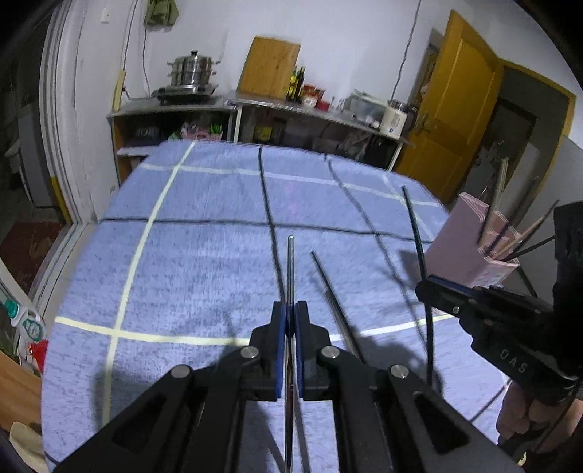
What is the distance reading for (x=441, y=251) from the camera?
259 millimetres

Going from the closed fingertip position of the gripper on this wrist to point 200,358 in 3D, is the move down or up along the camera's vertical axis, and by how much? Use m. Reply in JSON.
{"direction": "down", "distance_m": 0.056}

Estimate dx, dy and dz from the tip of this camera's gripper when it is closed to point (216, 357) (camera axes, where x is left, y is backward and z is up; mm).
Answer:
(59, -35, -55)

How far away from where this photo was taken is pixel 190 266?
0.223 m

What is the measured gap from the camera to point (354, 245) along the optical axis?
31.0 centimetres

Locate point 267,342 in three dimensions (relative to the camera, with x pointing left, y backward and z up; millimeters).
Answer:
(8, -86, -38)

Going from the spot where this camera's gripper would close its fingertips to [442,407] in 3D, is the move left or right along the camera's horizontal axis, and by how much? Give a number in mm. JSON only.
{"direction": "right", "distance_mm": 47}

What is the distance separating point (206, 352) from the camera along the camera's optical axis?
167 mm

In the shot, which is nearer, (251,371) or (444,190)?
(251,371)

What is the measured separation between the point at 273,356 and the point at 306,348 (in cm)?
1.3

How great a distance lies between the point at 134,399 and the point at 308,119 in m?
1.601

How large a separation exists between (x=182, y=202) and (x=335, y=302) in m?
0.245

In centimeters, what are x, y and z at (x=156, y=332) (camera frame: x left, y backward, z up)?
(11.7, -16.5, -7.4)

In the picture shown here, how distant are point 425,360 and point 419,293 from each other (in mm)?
121

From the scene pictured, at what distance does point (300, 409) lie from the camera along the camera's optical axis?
14.9 centimetres

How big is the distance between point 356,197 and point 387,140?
1.349 m

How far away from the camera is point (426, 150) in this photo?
1321 millimetres

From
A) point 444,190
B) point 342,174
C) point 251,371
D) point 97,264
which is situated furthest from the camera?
point 444,190

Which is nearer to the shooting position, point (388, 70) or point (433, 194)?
point (388, 70)

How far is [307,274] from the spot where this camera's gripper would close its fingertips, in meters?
0.127

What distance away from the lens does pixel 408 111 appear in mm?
1041

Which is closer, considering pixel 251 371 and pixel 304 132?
pixel 251 371

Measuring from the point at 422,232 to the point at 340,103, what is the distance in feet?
4.491

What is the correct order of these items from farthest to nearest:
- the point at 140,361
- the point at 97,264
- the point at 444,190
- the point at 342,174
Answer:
the point at 444,190, the point at 342,174, the point at 97,264, the point at 140,361

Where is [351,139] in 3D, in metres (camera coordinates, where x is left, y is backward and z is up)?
(-0.456, -1.428, 0.797)

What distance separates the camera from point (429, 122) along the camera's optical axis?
115.2 centimetres

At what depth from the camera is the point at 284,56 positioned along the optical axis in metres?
1.038
